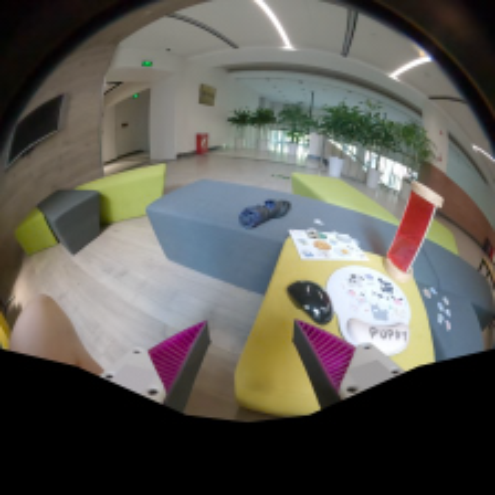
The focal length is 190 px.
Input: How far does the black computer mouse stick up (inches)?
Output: 1.0
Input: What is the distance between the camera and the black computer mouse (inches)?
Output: 13.2
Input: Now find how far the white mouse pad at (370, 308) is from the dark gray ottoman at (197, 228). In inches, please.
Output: 26.1
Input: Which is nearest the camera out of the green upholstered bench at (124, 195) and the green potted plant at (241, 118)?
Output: green upholstered bench
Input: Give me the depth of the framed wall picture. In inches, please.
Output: 170.4
